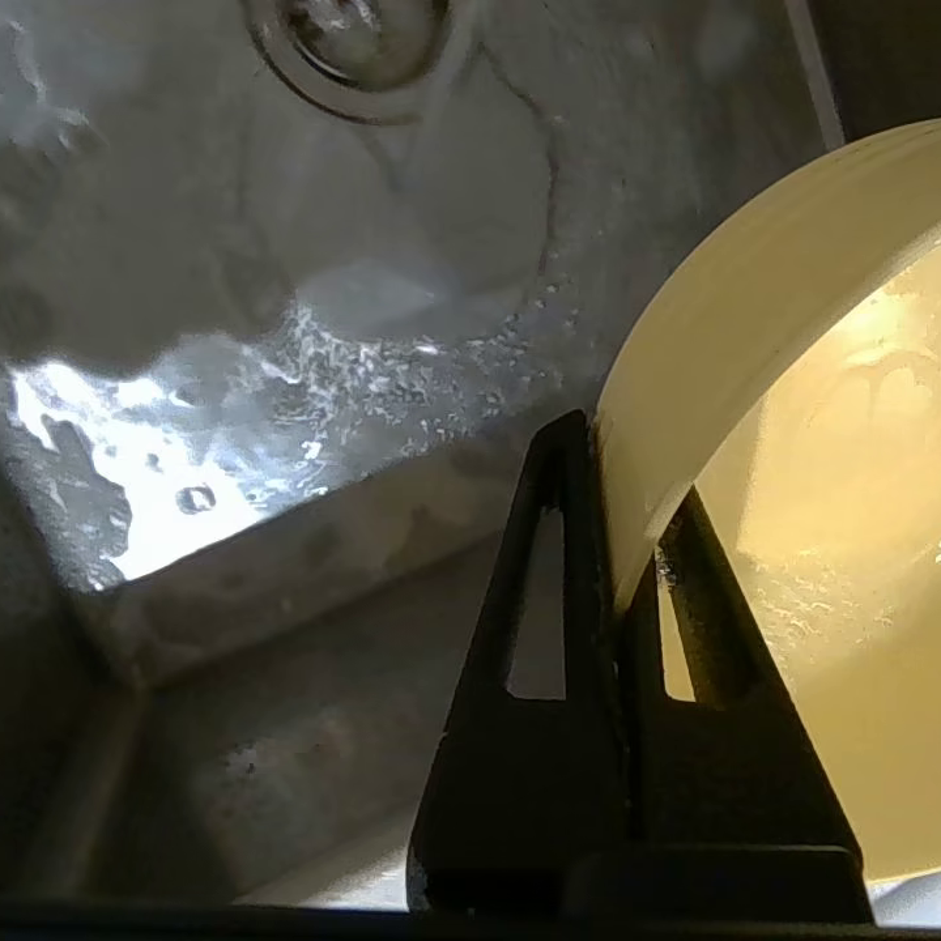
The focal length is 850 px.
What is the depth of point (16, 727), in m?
0.298
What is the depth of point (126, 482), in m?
0.425
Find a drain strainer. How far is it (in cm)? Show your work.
Pixel: (353, 50)
Endpoints: (268, 61), (435, 61)
Size in the image = 435 − 268 = 167 px
Actual size ≈ 8.9 cm
Distance from the camera = focal length × actual size / size in the image = 850 × 8.9 / 167 = 45.3 cm
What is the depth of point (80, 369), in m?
0.417
